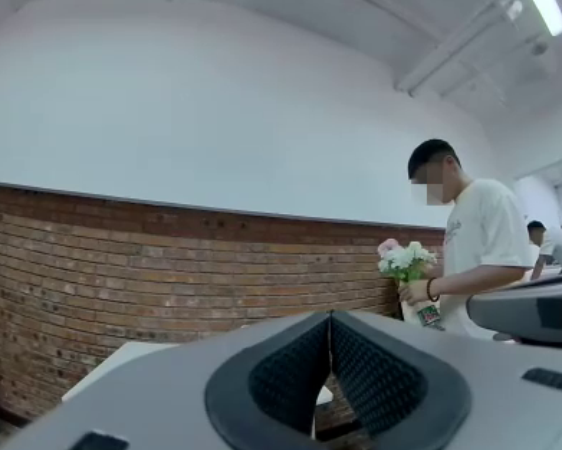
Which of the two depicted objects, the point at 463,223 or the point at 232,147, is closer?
the point at 463,223

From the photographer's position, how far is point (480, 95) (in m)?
1.704

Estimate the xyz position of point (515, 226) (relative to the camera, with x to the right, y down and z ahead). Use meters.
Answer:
(0.671, 0.016, 0.403)

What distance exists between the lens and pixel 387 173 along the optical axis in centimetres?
135.8

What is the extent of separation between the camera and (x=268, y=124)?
3.900ft

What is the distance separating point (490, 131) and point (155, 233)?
3976 millimetres

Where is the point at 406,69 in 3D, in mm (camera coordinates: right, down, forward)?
(1221, -1626, 1665)

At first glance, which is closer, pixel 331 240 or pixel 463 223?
pixel 463 223

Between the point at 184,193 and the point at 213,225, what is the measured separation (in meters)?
0.229

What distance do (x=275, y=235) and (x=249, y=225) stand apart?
0.154m

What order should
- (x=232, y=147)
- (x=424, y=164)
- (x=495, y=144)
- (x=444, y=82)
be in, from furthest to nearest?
1. (x=495, y=144)
2. (x=444, y=82)
3. (x=232, y=147)
4. (x=424, y=164)

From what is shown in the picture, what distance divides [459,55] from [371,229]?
173.6 centimetres

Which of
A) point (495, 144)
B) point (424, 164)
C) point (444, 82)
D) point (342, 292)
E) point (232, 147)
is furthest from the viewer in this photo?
point (495, 144)

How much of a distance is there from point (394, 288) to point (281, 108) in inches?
56.17

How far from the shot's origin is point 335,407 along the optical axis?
1.162m

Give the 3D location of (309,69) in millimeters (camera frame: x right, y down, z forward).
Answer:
(165, -1134, 1356)

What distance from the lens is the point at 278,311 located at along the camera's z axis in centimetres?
116.0

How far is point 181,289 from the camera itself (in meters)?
1.068

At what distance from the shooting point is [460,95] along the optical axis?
5.926 feet

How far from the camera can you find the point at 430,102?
1.740m

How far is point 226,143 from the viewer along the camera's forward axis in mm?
1109

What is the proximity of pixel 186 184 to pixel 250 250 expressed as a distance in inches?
18.42

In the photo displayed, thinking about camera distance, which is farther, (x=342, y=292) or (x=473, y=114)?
(x=473, y=114)
